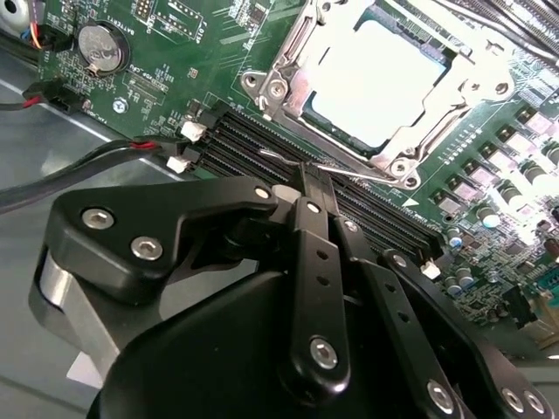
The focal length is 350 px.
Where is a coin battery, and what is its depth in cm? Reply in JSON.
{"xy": [99, 48], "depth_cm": 15.6}
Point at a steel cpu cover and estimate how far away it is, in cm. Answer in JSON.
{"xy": [301, 52], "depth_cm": 14.4}
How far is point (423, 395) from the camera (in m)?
0.063
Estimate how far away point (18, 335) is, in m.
0.102
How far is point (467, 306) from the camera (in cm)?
22.0
